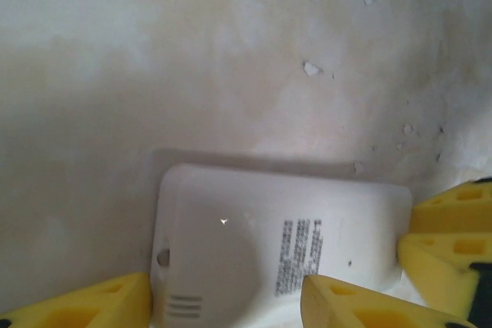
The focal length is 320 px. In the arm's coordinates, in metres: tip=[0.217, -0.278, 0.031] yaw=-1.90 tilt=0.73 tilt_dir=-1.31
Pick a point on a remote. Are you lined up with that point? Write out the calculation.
Remote: pixel (246, 243)
Spot straight below the gripper: (227, 289)
Offset right in the image: about 0.005 m
Offset up in the image: about 0.012 m
Image right, in the arm's axes = (cos(yaw), sin(yaw)) = (cos(-1.90), sin(-1.90)) = (-0.323, -0.946)
Image up, in the arm's axes = (-sin(yaw), cos(yaw)) = (0.946, -0.323)
Move = offset right * image right + offset up * image up = 0.005 * (-0.323, -0.946) + 0.012 * (0.946, -0.323) = (0.010, -0.009) m
Target = tip + move = (0.217, -0.278) + (0.010, -0.009) = (0.227, -0.287) m
Length of the move = sqrt(0.010^2 + (-0.009)^2) = 0.013 m
Lined up (within 0.02 m)? 0.013 < 0.02, so yes
